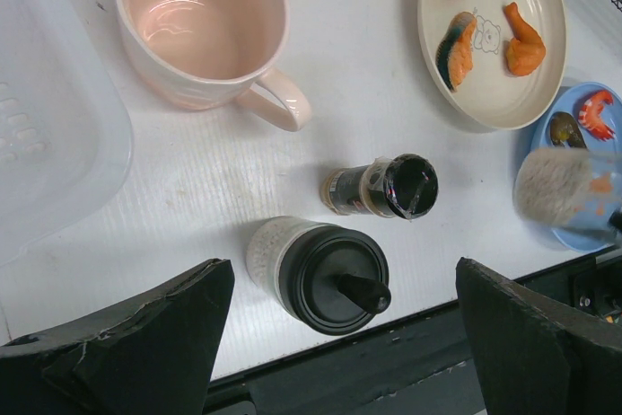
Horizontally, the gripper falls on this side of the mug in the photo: right
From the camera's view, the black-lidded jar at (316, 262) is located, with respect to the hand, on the left.
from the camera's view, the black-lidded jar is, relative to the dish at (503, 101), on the left.
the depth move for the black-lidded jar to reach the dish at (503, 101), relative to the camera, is farther
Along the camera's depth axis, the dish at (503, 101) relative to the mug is farther.
